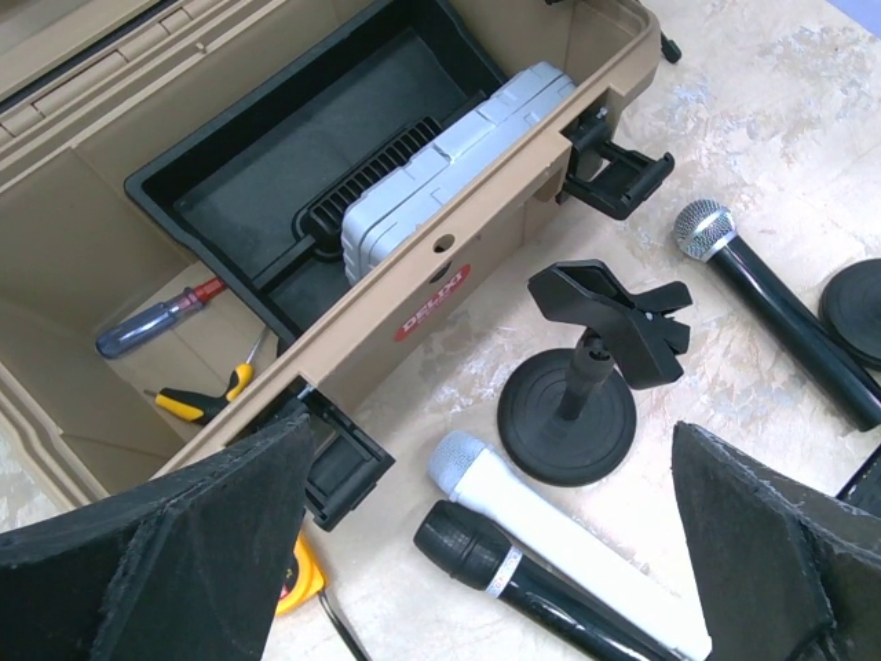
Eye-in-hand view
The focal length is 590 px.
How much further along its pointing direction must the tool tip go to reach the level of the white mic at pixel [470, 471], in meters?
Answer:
roughly 0.124m
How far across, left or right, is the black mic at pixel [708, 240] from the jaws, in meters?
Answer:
0.161m right
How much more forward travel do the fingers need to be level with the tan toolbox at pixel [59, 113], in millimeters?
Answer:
roughly 251mm
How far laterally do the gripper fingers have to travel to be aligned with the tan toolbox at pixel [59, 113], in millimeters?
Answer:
269mm left
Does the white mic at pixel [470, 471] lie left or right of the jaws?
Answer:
left
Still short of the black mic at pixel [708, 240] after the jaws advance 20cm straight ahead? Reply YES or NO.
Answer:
YES
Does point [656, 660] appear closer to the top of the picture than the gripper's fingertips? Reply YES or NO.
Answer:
NO
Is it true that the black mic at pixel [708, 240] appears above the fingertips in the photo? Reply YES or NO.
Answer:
YES
